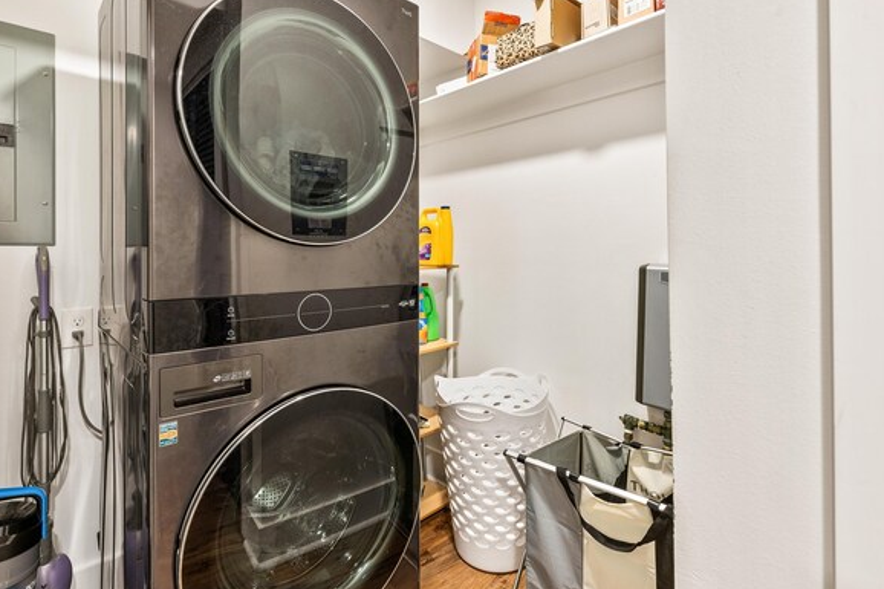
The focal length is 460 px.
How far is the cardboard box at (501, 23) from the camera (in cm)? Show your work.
Edges: (482, 23), (520, 23)
Physical size ≈ 16.5 cm
Size in pixels = 520 − 482 = 38 px
Depth = focal length × physical size ÷ size in pixels = 460 × 16.5 ÷ 38 = 199.7 cm
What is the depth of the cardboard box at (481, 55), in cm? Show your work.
Edges: (482, 33), (479, 78)
Physical size ≈ 19.3 cm
Size in pixels = √((482 − 479)² + (78 − 33)²) = 45 px
Depth = focal length × physical size ÷ size in pixels = 460 × 19.3 ÷ 45 = 197.3 cm
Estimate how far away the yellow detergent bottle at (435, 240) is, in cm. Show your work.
Edges: (436, 206), (436, 268)
Physical size ≈ 29.4 cm
Size in pixels = 268 − 206 = 62 px
Depth = focal length × physical size ÷ size in pixels = 460 × 29.4 ÷ 62 = 218.1 cm
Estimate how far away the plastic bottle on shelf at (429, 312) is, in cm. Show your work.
Edges: (427, 283), (429, 342)
Physical size ≈ 28.9 cm
Size in pixels = √((429 − 427)² + (342 − 283)²) = 59 px
Depth = focal length × physical size ÷ size in pixels = 460 × 28.9 ÷ 59 = 225.3 cm
